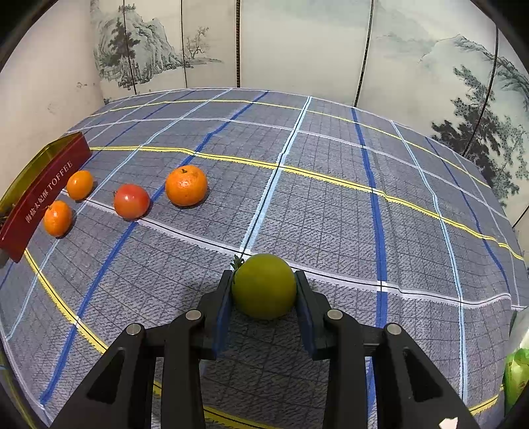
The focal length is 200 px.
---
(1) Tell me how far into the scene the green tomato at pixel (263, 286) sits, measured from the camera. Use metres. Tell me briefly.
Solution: 0.096 m or so.
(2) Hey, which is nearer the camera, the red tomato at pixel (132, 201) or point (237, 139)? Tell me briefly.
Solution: The red tomato at pixel (132, 201).
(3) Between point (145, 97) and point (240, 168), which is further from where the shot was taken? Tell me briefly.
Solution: Point (145, 97) is further away.
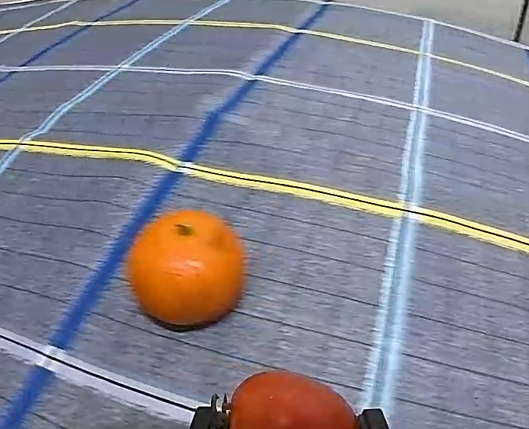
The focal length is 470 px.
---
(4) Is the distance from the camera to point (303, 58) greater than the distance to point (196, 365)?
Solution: yes
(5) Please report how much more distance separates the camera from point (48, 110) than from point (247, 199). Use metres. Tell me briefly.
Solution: Around 0.076 m deeper.
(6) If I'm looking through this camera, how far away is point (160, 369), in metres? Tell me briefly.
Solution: It's roughly 0.136 m from the lens.
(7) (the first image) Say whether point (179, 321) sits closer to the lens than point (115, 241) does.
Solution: yes
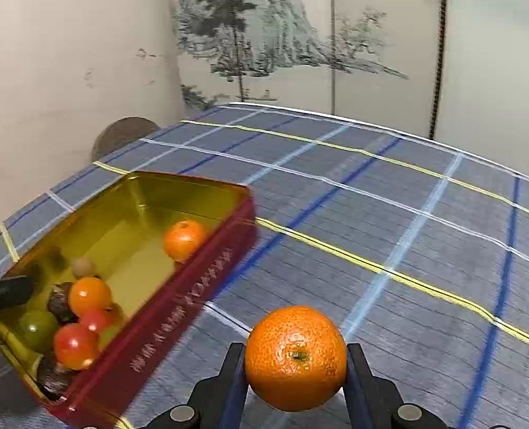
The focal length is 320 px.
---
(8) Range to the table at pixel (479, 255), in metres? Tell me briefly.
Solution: Maybe 0.253 m.
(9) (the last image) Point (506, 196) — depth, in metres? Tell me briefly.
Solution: Around 0.340 m.
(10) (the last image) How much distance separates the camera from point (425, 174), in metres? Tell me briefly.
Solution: About 0.391 m.
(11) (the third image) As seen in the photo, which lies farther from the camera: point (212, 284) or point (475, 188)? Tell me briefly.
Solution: My answer is point (475, 188).
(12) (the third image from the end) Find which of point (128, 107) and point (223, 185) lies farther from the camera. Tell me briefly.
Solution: Point (128, 107) is further.
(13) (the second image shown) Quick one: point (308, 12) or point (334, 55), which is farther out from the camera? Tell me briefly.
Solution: Point (308, 12) is the more distant one.
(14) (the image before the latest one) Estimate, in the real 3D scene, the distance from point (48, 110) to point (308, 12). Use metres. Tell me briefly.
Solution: approx 0.265 m
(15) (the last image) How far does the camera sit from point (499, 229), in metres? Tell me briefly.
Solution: The depth is 0.285 m.
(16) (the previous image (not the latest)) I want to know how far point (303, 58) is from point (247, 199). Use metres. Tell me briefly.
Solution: Somewhere around 0.169 m.
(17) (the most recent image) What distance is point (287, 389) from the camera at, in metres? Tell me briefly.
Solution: The camera is 0.092 m from point (287, 389).
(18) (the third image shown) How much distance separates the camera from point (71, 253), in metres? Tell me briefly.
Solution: It's about 0.301 m away.
